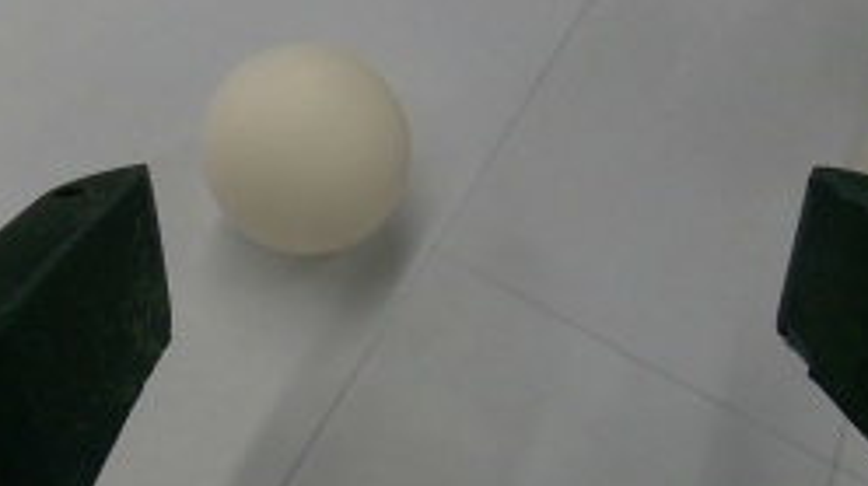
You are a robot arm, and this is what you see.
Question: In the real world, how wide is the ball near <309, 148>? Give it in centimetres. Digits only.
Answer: 3.7

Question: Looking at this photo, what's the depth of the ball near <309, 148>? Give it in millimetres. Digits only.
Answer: 131

